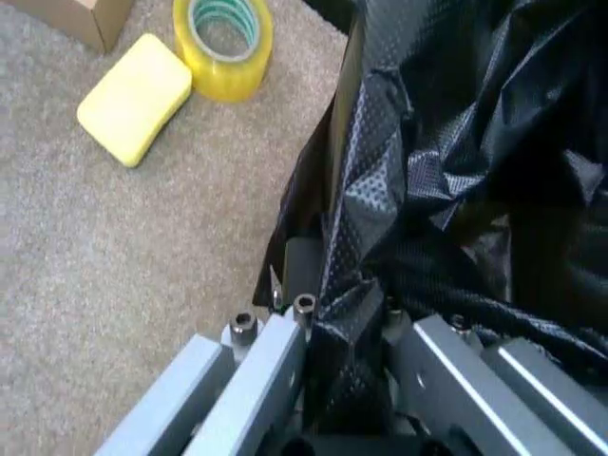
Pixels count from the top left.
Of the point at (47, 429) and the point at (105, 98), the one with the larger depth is the point at (105, 98).
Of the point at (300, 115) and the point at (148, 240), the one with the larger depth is the point at (300, 115).
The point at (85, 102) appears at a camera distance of 316 mm.
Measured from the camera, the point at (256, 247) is 379 mm away.
